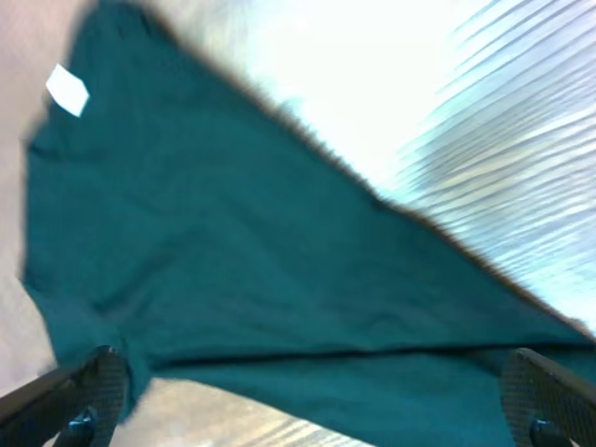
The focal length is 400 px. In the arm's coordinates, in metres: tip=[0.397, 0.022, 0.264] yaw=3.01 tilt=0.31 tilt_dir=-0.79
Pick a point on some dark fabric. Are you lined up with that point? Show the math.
Dark fabric: pixel (220, 261)
Where the gripper would land: (390, 191)
Offset right in the image ≈ -0.166 m
Offset up in the image ≈ -0.080 m
Image right, in the arm's axes = (cos(yaw), sin(yaw)) = (cos(3.01), sin(3.01)) = (-0.991, 0.131)
Image up, in the arm's axes = (-sin(yaw), cos(yaw)) = (-0.131, -0.991)
Move = offset right × image right + offset up × image up = -0.166 × (-0.991, 0.131) + (-0.080) × (-0.131, -0.991) = (0.175, 0.058) m
Target = tip + move = (0.397, 0.022) + (0.175, 0.058) = (0.572, 0.080) m
Distance to move = √(0.175² + 0.058²) = 0.184 m
Lined up (within 0.02 m)? 0.184 ≥ 0.02, so no
